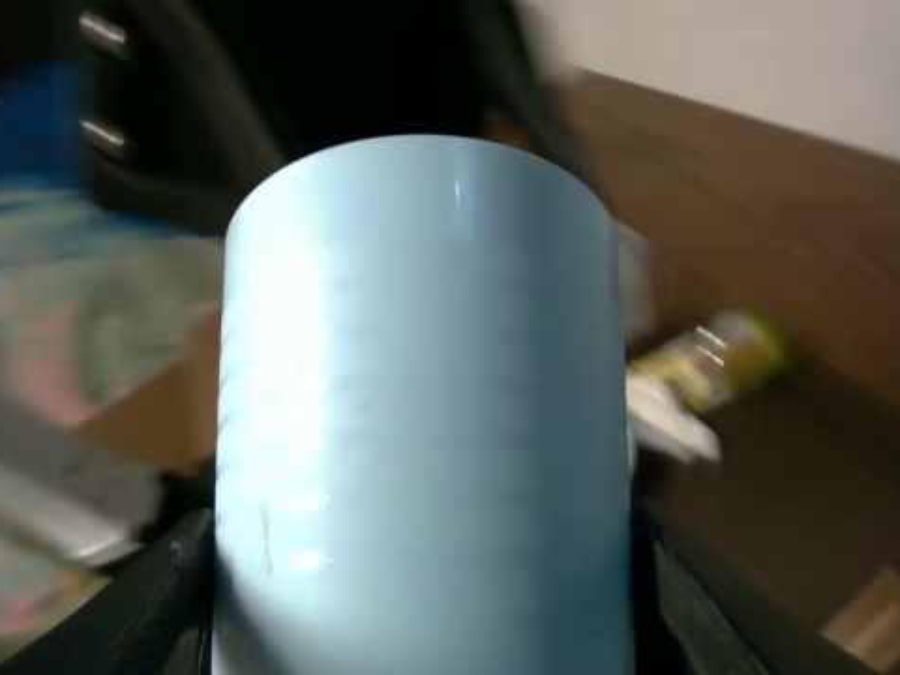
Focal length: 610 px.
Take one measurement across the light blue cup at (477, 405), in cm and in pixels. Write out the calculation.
Actual span ≈ 6.0 cm
Endpoints: (220, 405), (623, 405)
Apparent span = 623 − 220 = 403 px
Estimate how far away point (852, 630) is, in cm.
35.7
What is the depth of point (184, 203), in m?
0.123
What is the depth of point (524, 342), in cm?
8.0
